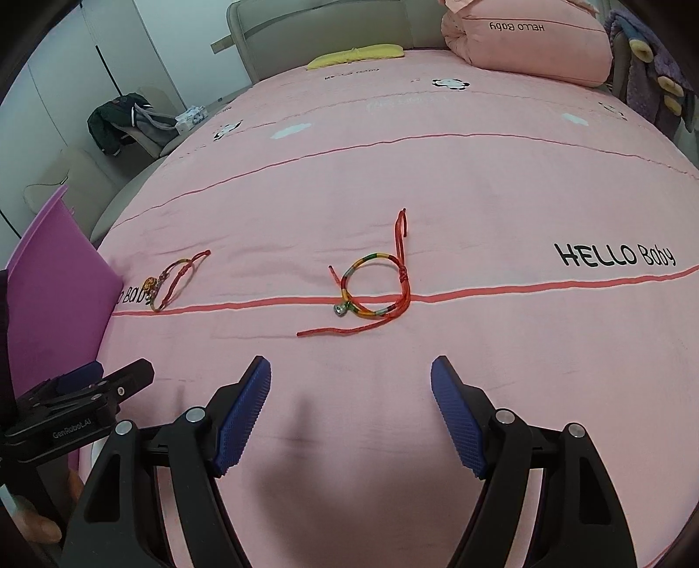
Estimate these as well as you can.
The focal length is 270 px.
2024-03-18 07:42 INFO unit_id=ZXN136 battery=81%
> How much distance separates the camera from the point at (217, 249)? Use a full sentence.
The range from the camera to the point at (217, 249) is 25.8 cm.
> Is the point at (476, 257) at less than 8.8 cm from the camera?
no
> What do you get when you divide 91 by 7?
Thirteen
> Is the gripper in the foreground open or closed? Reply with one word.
Open
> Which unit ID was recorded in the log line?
The recorded unit ID is ZXN136.
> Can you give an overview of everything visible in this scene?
Two colourful cord bracelets with red strings lie on a pink bedspread, with black gripper jaws with blue pads in the foreground. A yellow object and a pink bundle sit at the far end of the bed near a grey headboard. Dark clothing is draped over a seat to the left, and a purple panel stands at the left edge.
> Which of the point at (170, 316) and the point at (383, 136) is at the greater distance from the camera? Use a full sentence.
From the camera's viewpoint, the farther of the point at (170, 316) and the point at (383, 136) is the point at (383, 136).
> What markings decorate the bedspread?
It has red lines, black lettering and small cartoon-like prints on a pink background.
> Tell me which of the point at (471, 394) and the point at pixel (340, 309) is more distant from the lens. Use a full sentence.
Between the point at (471, 394) and the point at pixel (340, 309), the more distant from the lens is the point at pixel (340, 309).
